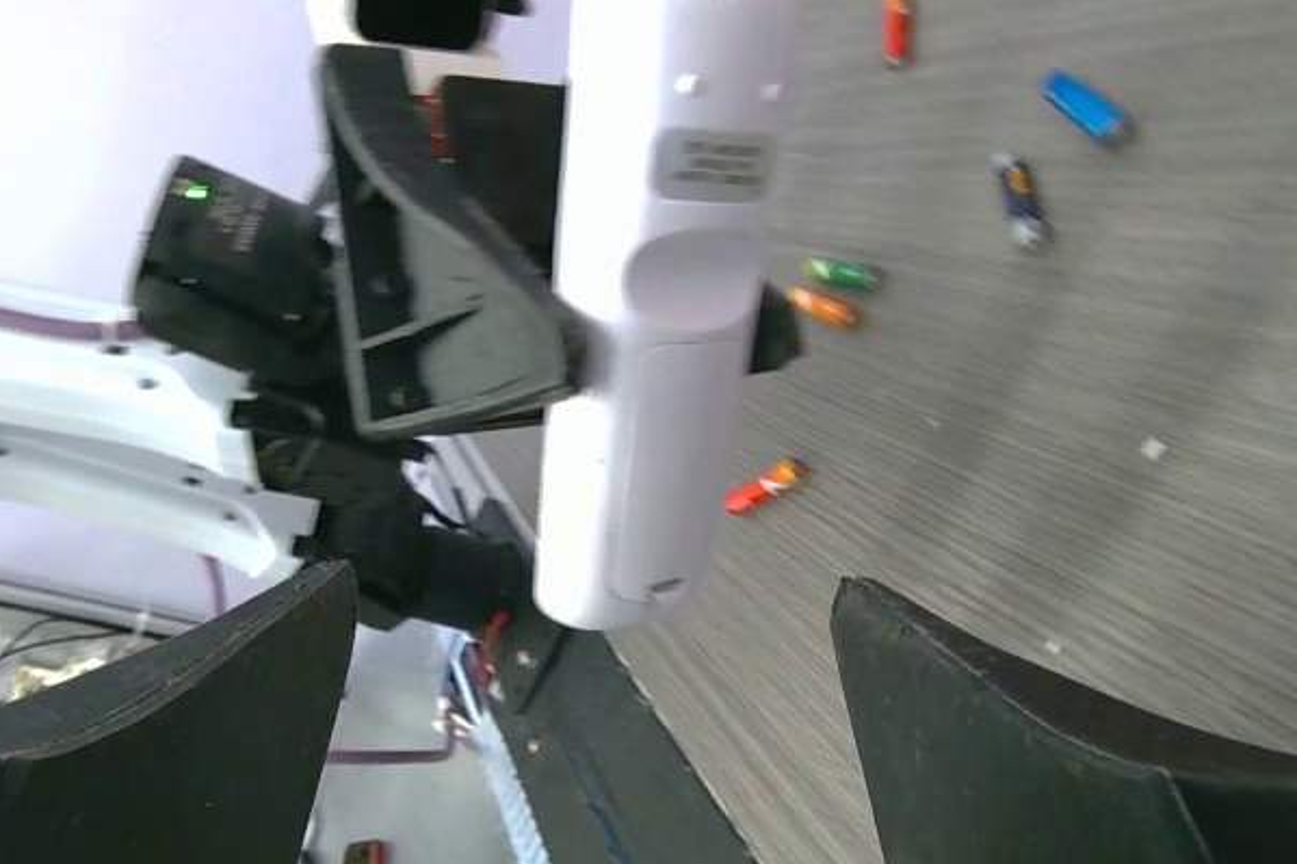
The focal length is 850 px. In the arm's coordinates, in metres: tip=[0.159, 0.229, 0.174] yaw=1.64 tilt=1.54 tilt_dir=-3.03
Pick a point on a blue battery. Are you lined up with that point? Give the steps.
Blue battery: at (1103, 120)
Where the gripper would land if lowered vertically: (1115, 754)
Offset right in the picture: about 0.075 m
Offset up in the picture: about 0.180 m
Picture right, in the arm's axes = (cos(yaw), sin(yaw)) = (cos(1.64), sin(1.64)) = (-0.069, 0.998)
Picture up, in the arm's axes = (-sin(yaw), cos(yaw)) = (-0.998, -0.069)
Move = offset right * picture right + offset up * picture up = 0.075 * (-0.069, 0.998) + 0.180 * (-0.998, -0.069) = (-0.185, 0.062) m
New position = tip + move = (0.159, 0.229) + (-0.185, 0.062) = (-0.026, 0.291) m
Distance to move = sqrt((-0.185)^2 + 0.062^2) = 0.195 m
Lined up (within 0.02 m)? 0.195 >= 0.02, so no
